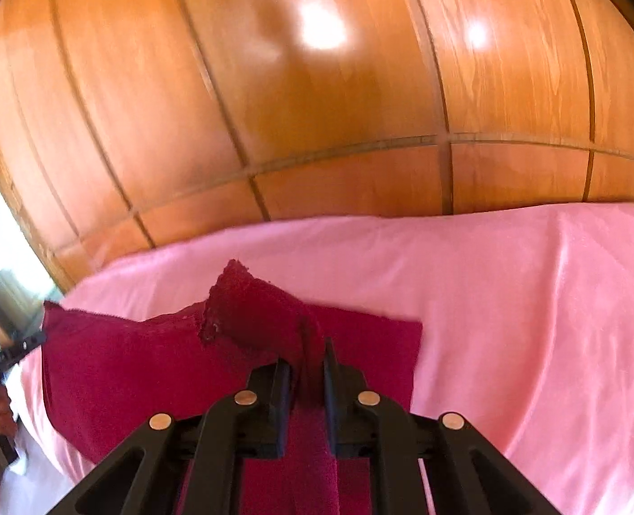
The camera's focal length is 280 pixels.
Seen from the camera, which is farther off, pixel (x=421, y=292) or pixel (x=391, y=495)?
pixel (x=421, y=292)
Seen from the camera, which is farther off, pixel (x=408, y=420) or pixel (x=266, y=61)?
pixel (x=266, y=61)
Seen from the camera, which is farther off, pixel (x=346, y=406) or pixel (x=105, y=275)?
pixel (x=105, y=275)
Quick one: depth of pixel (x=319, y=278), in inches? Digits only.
15.3
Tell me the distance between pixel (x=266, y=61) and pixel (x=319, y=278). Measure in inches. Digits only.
14.1
